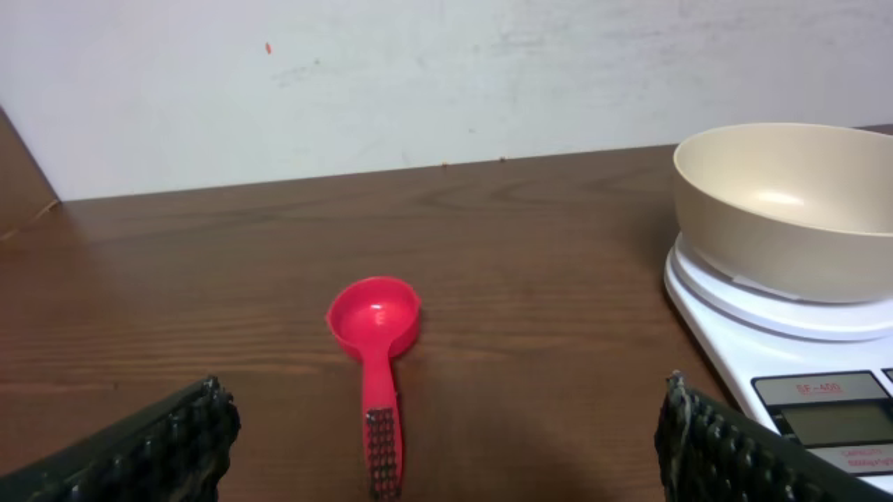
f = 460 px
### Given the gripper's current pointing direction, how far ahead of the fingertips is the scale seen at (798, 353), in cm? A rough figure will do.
About 14 cm.

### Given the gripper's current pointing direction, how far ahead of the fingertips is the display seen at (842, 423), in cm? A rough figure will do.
About 10 cm.

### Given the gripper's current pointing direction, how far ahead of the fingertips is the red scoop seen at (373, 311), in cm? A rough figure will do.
About 22 cm.

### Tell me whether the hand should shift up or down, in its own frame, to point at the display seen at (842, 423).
Move the gripper down.

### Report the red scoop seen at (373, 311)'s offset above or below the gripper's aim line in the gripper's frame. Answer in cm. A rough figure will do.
It's 12 cm down in the gripper's frame.

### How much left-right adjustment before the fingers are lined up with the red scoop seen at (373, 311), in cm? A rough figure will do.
Probably 6 cm left.

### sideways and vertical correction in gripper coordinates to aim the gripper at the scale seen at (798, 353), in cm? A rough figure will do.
Shift 20 cm right and 10 cm down.

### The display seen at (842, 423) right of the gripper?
Yes

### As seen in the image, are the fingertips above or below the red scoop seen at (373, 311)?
The fingertips appear below the red scoop seen at (373, 311) in the image.

